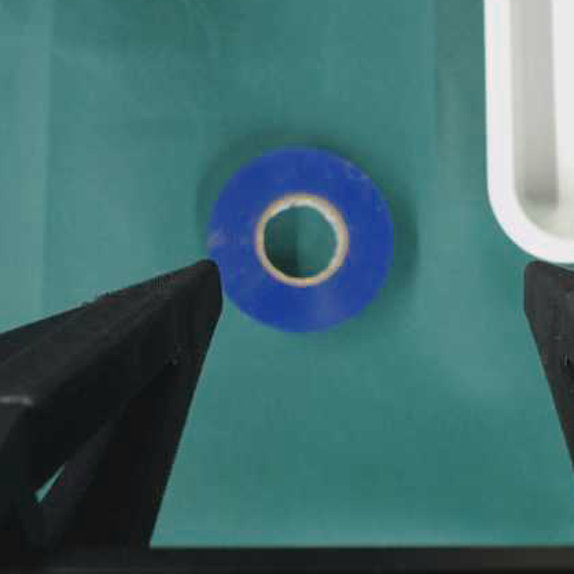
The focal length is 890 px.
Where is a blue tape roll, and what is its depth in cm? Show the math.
Location: (289, 176)
Opposite edges: (260, 157), (342, 320)
Apparent size = √((342 − 260)² + (320 − 157)²) = 182 px
Physical size ≈ 7.3 cm
Distance from the camera = focal length × physical size / apparent size = 890 × 7.3 / 182 = 35.7 cm
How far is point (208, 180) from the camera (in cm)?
36.6
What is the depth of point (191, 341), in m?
0.14
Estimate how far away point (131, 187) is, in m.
0.36
